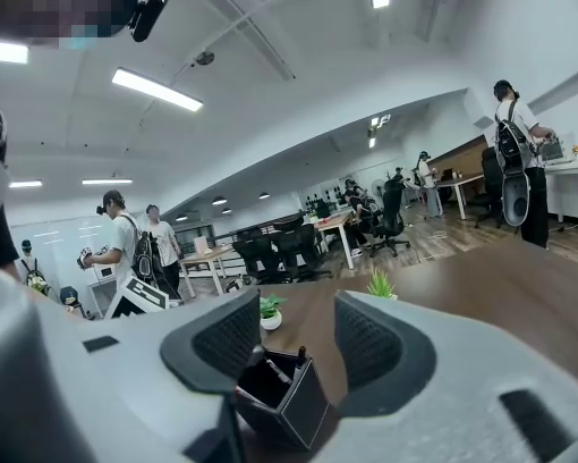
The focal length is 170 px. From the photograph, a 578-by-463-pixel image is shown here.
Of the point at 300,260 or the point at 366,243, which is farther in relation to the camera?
the point at 366,243

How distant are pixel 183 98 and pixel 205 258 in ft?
7.777

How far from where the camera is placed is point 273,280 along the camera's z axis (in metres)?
2.664

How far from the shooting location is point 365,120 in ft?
7.442

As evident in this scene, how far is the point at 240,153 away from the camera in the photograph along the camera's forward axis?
10.516 ft

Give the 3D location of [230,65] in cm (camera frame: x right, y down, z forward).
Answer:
(-98.2, -261.8, 190.1)

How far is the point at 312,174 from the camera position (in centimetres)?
457.2

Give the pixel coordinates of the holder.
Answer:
(283, 404)

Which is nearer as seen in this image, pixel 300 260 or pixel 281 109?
pixel 300 260

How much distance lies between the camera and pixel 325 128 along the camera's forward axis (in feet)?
7.994

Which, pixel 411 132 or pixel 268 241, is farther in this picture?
pixel 411 132

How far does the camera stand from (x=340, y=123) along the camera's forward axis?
2.317 m

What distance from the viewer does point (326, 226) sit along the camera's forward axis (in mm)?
2463

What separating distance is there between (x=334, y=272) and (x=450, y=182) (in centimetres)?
337.0

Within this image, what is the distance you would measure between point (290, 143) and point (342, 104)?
1107mm

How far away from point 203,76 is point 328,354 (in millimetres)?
3580

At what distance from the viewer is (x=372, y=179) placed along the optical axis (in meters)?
4.454

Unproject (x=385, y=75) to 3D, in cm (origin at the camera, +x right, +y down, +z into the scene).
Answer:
(155.4, -242.8, 179.6)
